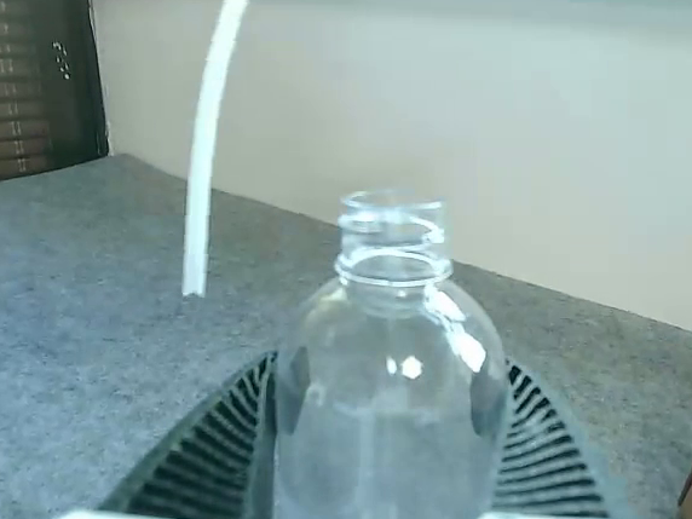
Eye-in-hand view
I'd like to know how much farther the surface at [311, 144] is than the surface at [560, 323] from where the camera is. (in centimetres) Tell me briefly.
Around 14.1 centimeters deeper.

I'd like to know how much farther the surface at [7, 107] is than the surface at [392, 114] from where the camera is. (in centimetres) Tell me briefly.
Around 16.2 centimeters deeper.

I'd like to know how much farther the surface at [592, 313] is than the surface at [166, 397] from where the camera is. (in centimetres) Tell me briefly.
Around 9.6 centimeters deeper.

